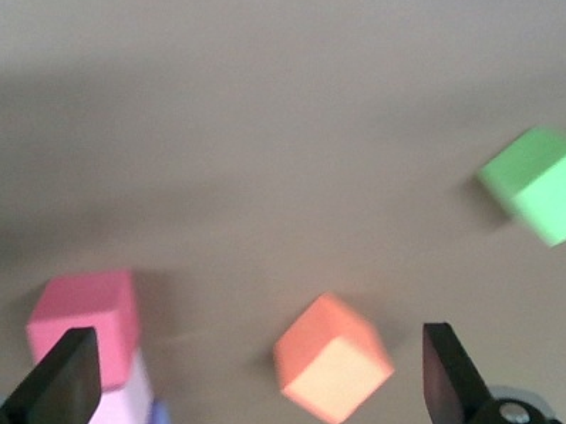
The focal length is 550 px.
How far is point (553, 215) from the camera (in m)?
0.416
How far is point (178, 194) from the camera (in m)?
0.430
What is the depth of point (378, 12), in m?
0.416
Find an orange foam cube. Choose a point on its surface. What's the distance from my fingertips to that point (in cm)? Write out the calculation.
Where the fingertips would meet: pixel (263, 332), depth ≈ 16.4 cm
Orange foam cube: pixel (332, 357), depth ≈ 41.9 cm
Ahead = object depth − fingertip depth = 41.9 − 16.4 = 25.5 cm
Right of the fingertips ≈ 3.6 cm
Down from the fingertips ≈ 11.3 cm
Distance = √(ahead² + right² + down²) = √(25.5² + 3.6² + 11.3²) = 28.1 cm
